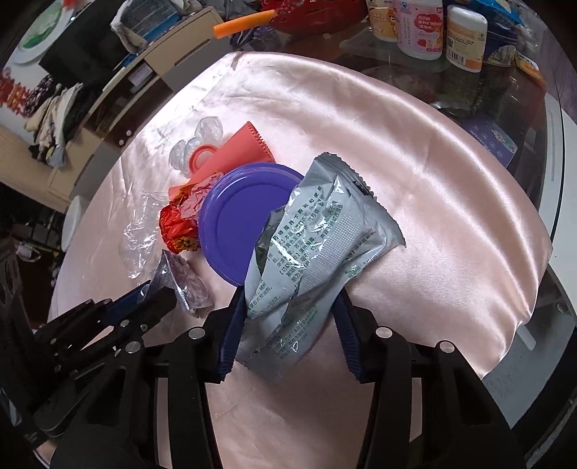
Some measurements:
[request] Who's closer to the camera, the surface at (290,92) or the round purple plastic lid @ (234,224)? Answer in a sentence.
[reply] Comparing the surface at (290,92) with the round purple plastic lid @ (234,224), the nearer to the camera is the round purple plastic lid @ (234,224).
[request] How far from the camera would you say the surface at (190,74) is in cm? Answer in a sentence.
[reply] Measured from the camera, the surface at (190,74) is 97.5 cm away.
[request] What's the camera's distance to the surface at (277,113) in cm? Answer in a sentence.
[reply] The camera's distance to the surface at (277,113) comes out to 18.8 cm.
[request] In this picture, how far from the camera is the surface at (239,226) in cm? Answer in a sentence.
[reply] From the look of it, the surface at (239,226) is 11.4 cm from the camera.
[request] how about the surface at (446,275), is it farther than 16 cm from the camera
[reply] no
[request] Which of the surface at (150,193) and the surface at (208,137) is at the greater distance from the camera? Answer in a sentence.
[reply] Between the surface at (150,193) and the surface at (208,137), the one lying at greater depth is the surface at (150,193).
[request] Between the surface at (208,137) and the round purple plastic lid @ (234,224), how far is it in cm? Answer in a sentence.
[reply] The real-world distance between the round purple plastic lid @ (234,224) and the surface at (208,137) is approximately 10.7 cm.
